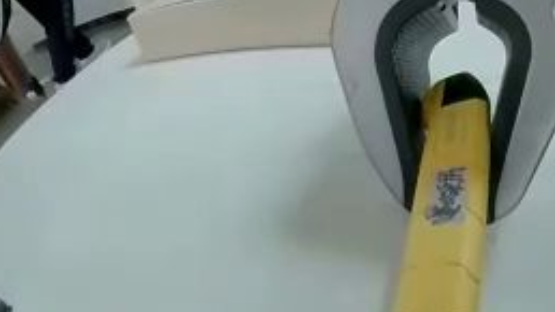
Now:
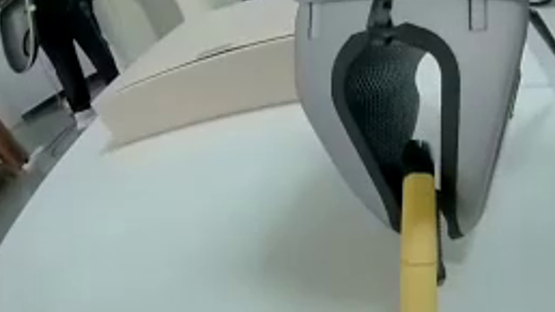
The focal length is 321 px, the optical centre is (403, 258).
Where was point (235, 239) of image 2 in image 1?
[254, 147]
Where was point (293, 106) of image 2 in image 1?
[324, 50]
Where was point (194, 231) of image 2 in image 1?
[214, 136]
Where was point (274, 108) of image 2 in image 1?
[305, 49]
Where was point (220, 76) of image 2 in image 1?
[260, 10]
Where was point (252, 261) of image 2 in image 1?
[268, 165]
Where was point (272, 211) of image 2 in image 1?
[292, 129]
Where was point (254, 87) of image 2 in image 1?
[290, 26]
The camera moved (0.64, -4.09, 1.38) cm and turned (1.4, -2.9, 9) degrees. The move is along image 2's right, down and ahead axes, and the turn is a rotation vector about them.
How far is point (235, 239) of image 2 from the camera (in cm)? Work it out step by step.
In image 1: (254, 147)
Lens distortion: too large to triangulate
Estimated depth ≈ 18.5 cm
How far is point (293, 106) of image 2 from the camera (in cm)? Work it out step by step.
In image 1: (324, 50)
Lens distortion: too large to triangulate
Estimated depth ≈ 26.5 cm
